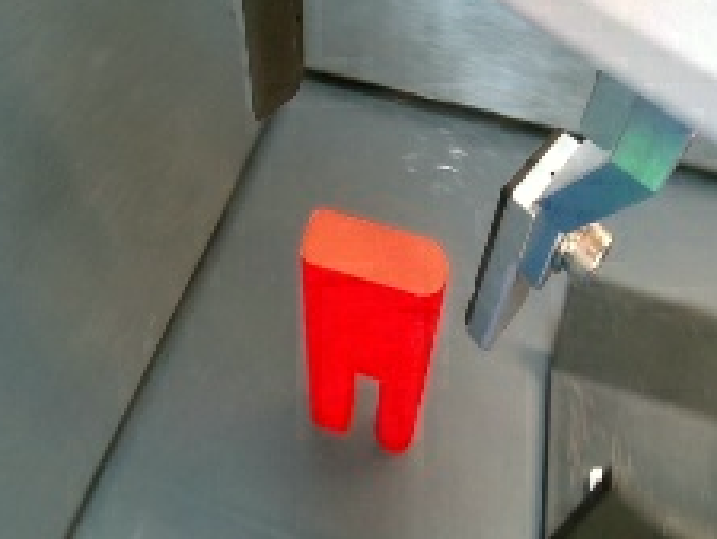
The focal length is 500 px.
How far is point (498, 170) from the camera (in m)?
0.342
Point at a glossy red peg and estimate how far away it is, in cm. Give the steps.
Position in the image: (371, 295)
Edges: (308, 319), (433, 346)
Apparent span = √((433 − 308)² + (346 − 319)²) = 128 px
Actual span ≈ 4.9 cm
Depth = focal length × actual span ÷ apparent span = 500 × 4.9 ÷ 128 = 19.1 cm
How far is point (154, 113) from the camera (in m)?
0.289
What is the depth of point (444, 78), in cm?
36.0
